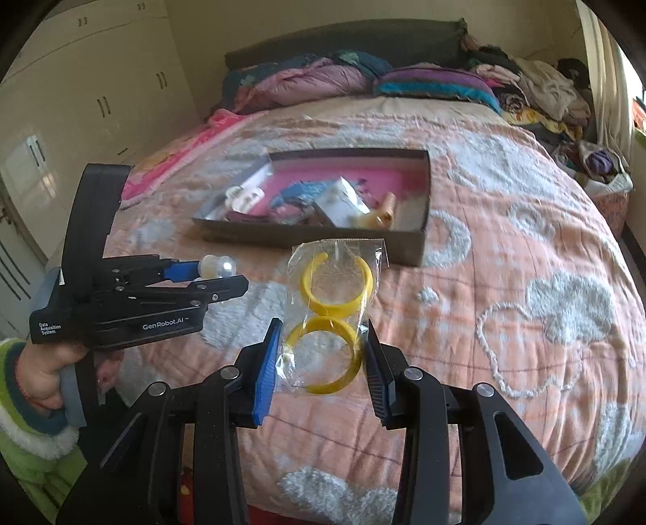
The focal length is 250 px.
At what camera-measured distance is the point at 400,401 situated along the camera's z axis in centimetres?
6.7

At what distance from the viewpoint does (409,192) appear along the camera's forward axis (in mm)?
317

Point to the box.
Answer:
[306,238]

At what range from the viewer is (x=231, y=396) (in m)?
0.066

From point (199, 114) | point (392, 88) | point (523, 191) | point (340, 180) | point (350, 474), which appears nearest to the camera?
point (350, 474)

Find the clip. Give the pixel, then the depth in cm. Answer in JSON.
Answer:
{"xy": [218, 265], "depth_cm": 20.1}

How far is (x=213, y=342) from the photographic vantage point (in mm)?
213

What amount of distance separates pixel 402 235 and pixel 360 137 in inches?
16.24

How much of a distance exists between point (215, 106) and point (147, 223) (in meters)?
1.387

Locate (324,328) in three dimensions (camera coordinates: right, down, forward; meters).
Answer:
(0.001, 0.029, 0.111)

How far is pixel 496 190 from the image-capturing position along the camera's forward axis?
29.2 centimetres

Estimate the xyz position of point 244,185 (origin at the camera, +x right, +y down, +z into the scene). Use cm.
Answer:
(-13.3, -13.7, 40.0)

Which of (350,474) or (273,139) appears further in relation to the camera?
(273,139)

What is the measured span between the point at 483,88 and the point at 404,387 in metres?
1.341

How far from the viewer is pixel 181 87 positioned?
6.471ft

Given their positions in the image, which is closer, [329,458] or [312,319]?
[312,319]

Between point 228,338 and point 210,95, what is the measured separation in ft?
9.814

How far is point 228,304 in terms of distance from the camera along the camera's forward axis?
0.797 ft

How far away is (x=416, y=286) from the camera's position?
0.693 feet
